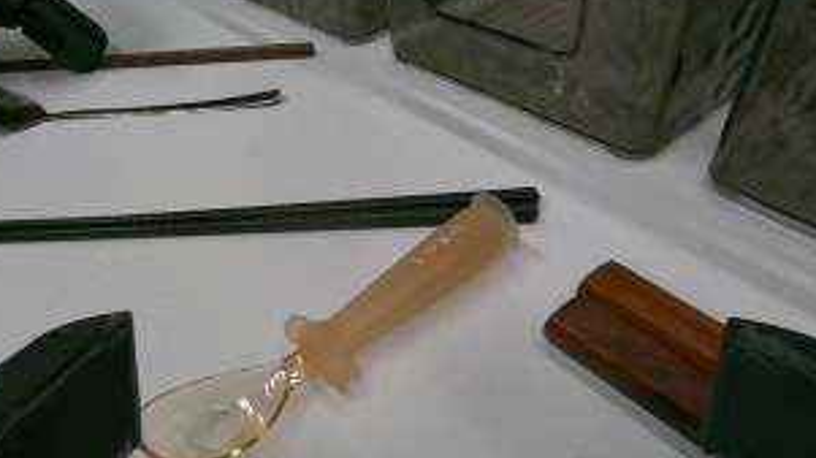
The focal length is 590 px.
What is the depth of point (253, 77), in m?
0.312
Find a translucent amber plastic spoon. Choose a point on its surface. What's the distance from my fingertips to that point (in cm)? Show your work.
Where the fingertips would meet: pixel (406, 321), depth ≈ 11.2 cm
Translucent amber plastic spoon: pixel (207, 418), depth ≈ 16.8 cm
Forward = object depth - fingertip depth = 16.8 - 11.2 = 5.6 cm
Right of the fingertips ≈ -5.2 cm
Down from the fingertips ≈ 3.1 cm
Straight-line distance = √(forward² + right² + down²) = √(5.6² + (-5.2)² + 3.1²) = 8.2 cm
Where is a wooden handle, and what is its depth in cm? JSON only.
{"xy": [630, 331], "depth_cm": 15.6}
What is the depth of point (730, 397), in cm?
8.0
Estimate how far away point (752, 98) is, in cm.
17.7
